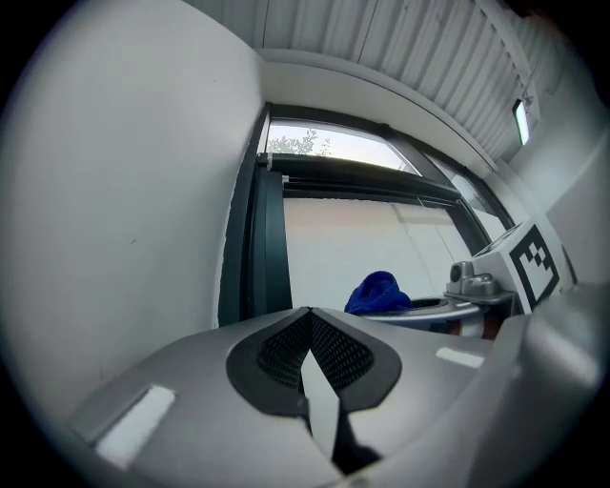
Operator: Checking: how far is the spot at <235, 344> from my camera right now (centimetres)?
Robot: approx. 5.8 centimetres
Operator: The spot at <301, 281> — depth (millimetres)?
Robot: approx. 283 millimetres
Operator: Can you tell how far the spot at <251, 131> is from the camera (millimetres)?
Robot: approx. 392 millimetres
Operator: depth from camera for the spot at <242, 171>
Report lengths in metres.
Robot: approx. 0.287 metres
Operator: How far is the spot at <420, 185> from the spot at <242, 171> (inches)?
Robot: approx. 21.7 inches
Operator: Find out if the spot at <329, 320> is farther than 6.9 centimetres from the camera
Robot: yes
